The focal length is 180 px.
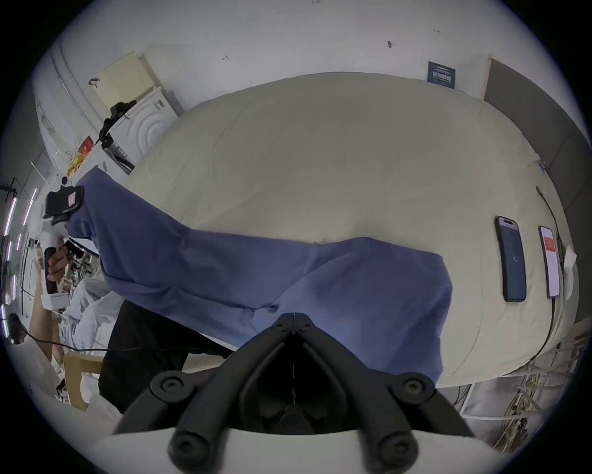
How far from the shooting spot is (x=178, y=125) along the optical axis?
31.73 inches

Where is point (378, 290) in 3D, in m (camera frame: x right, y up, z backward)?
(0.085, -0.054, -0.163)

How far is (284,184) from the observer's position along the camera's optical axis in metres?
0.298

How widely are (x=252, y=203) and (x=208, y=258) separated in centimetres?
12.1

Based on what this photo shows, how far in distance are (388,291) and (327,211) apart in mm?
142

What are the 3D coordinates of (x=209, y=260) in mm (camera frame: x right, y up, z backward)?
(-129, -34, -239)

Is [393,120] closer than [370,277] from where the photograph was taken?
No

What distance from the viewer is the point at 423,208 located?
0.220 m

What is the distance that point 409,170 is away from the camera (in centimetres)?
25.3

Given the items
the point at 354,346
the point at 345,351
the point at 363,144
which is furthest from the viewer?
the point at 363,144

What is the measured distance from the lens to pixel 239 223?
0.932ft

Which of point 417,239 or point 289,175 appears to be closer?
point 417,239

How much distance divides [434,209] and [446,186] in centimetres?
6.5

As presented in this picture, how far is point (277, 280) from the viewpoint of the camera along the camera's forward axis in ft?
0.689

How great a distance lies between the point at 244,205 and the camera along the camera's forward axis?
0.979 feet

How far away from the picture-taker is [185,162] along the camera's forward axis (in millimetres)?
459

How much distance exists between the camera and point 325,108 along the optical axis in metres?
0.404

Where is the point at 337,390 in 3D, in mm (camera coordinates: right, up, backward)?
(14, -52, -43)

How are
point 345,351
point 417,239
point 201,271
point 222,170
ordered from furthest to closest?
point 222,170, point 201,271, point 417,239, point 345,351

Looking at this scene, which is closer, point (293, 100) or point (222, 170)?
point (222, 170)

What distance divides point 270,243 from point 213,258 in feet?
0.292

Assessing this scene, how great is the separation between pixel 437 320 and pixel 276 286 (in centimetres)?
18.8

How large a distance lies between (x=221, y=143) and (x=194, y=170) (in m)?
0.113
